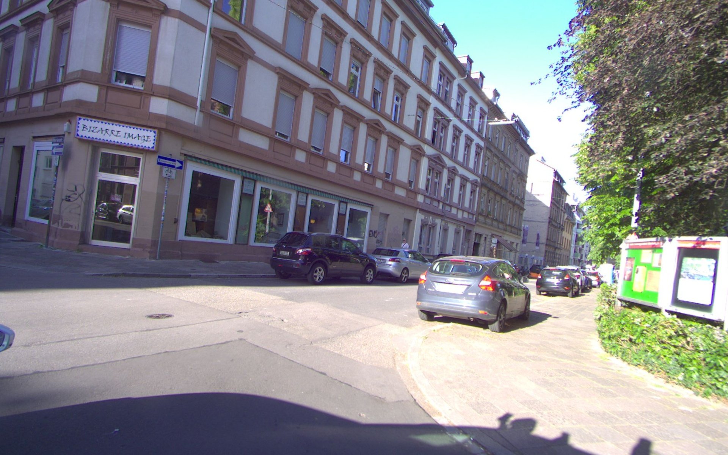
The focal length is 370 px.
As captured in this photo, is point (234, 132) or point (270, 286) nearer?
point (270, 286)

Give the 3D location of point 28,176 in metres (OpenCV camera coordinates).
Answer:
(-11.54, -2.02, 12.81)

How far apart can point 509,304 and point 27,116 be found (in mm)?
16209

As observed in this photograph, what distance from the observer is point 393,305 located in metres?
9.55

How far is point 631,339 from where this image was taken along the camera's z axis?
240 inches

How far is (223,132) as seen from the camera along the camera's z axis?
13.3m

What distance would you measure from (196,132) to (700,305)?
520 inches

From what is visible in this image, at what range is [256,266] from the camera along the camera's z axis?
1381 cm

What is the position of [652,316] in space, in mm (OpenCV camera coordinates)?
(4417, 1158, 5762)

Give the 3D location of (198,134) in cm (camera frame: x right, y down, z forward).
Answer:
(-559, -332, 1249)

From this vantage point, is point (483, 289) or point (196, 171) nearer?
point (483, 289)

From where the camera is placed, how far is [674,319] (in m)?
5.37

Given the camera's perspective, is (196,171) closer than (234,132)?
Yes

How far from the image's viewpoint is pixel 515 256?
47.8 metres

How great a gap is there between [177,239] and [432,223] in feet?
61.1

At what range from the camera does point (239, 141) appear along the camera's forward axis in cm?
1372

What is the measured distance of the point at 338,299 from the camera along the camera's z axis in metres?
9.21

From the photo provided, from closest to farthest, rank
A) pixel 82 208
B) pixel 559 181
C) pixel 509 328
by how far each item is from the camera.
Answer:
1. pixel 509 328
2. pixel 82 208
3. pixel 559 181

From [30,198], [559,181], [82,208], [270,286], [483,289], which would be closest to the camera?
[483,289]

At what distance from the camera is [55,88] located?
12.1 metres

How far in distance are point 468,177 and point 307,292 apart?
25234 millimetres

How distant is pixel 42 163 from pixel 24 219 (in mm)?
1912

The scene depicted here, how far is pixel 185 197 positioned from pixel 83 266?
3779 mm
